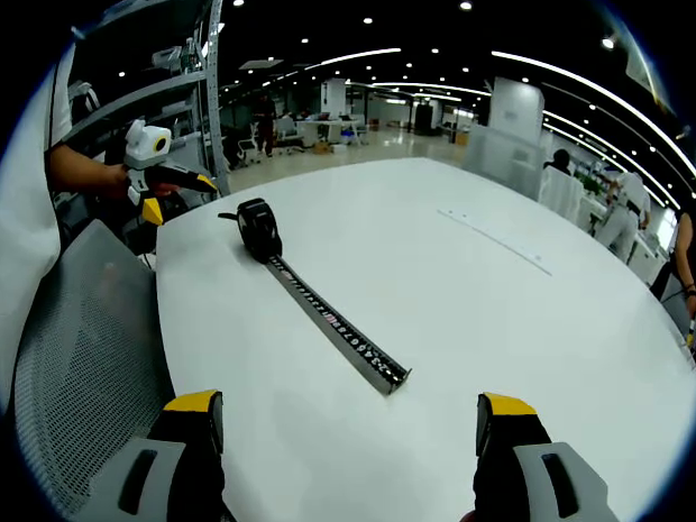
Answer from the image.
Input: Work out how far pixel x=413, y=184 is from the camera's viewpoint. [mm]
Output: 611 mm
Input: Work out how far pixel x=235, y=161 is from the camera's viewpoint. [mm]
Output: 3878 mm
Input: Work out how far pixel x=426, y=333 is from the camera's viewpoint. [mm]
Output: 231 mm
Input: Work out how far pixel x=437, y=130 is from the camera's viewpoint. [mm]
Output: 5124 mm
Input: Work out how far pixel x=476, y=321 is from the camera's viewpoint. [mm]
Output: 240 mm
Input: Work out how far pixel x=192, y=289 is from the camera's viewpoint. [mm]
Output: 304 mm
